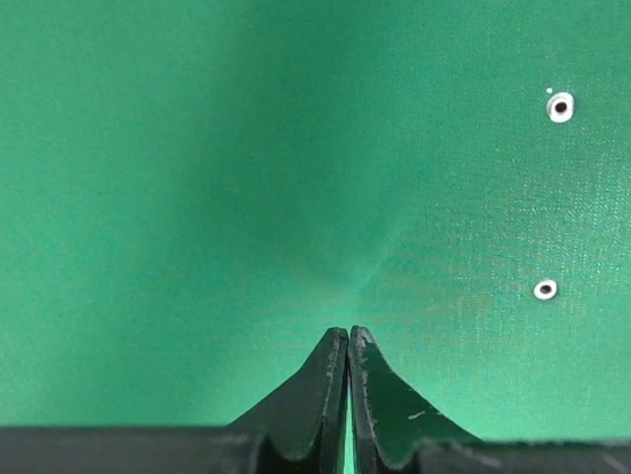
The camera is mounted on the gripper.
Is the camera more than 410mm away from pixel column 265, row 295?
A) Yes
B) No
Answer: B
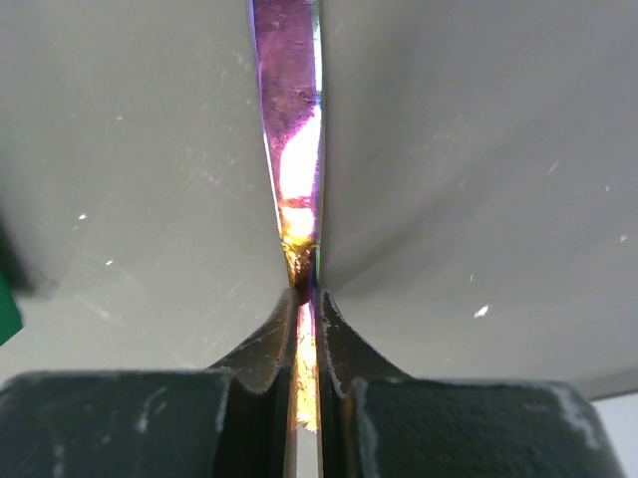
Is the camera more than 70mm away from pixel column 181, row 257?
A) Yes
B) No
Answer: A
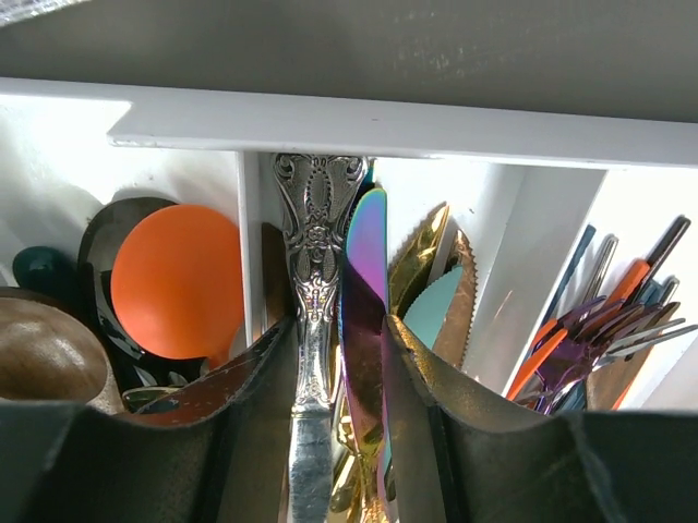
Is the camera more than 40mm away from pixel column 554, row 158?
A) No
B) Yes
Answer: B
